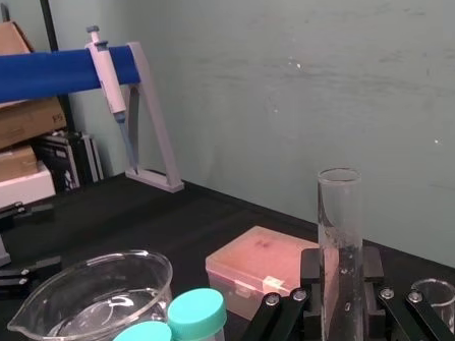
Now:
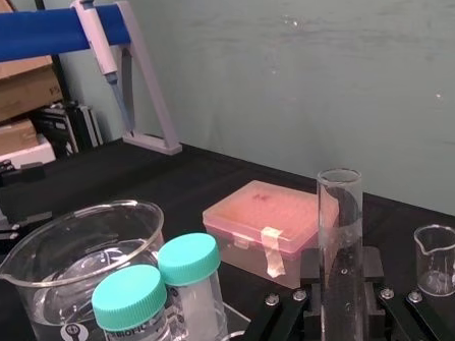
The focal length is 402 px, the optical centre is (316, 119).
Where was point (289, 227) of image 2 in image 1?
[290, 277]
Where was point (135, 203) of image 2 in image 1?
[146, 253]
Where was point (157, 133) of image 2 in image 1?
[159, 169]
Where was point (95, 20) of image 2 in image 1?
[107, 62]
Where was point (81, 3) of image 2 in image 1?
[96, 45]
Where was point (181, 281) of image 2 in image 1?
[190, 338]
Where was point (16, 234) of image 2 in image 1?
[26, 279]
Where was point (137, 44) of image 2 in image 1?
[146, 83]
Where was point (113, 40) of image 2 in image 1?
[123, 79]
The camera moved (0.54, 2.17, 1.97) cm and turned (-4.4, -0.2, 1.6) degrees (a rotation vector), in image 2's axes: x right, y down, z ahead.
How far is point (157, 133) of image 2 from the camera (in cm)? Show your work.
Same point in image 1: (159, 169)
Lens distortion: small
Corrected for the turn = (159, 169) rotated by (4.4, 0.2, -1.6) degrees = (163, 142)
Shift in y = 142 - 133 = 9 px, too small to triangulate
Depth by eye ≈ 138.0 cm
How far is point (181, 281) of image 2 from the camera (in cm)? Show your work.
Same point in image 1: (190, 338)
Lens distortion: small
Corrected for the turn = (190, 338) rotated by (4.4, 0.2, -1.6) degrees = (202, 303)
Shift in y = 303 - 281 = 22 px
Pixels from centre = 303 - 119 = 184 px
Depth = (focal length × move down - pixels from centre × move ahead) / shift = (402 × 2.17 - 184 × 1.97) / 22 = (872.34 - 362.48) / 22 = 509.86 / 22 = 23.2 cm
